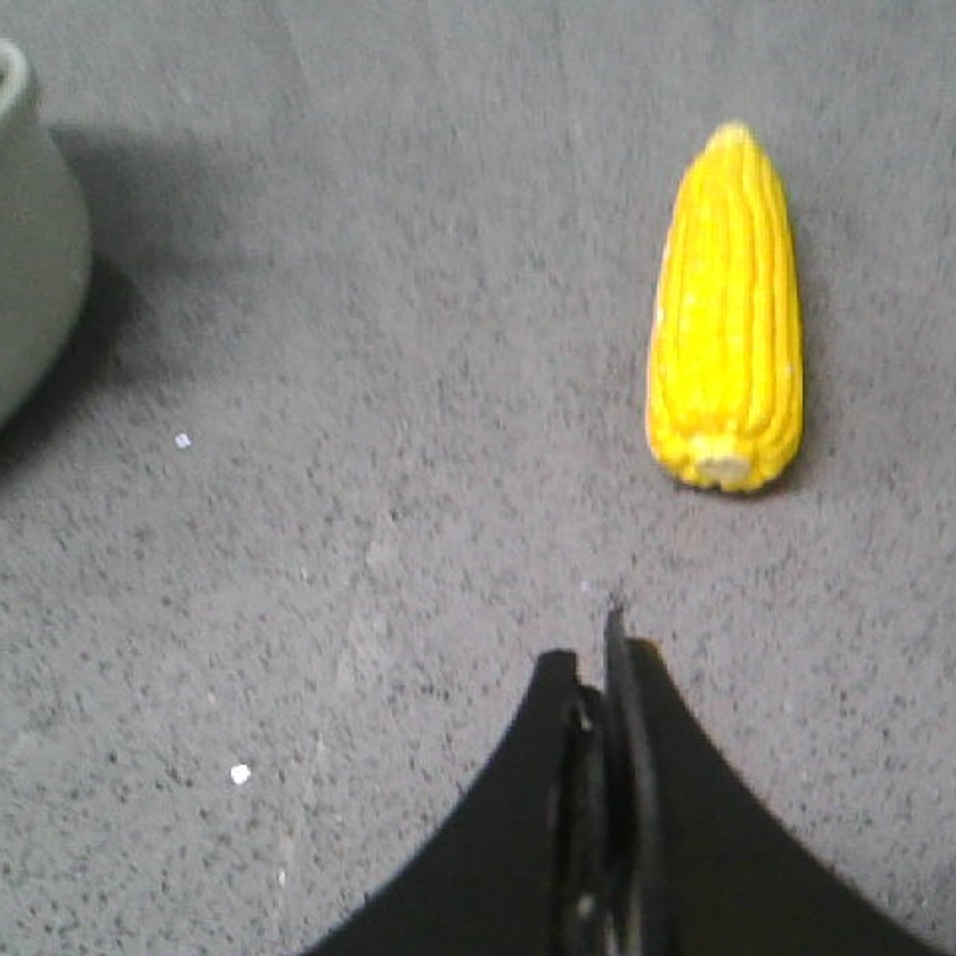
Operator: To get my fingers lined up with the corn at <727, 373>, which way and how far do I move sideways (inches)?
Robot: 1.6 inches to the right
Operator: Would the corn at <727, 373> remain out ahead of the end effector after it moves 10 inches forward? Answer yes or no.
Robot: no
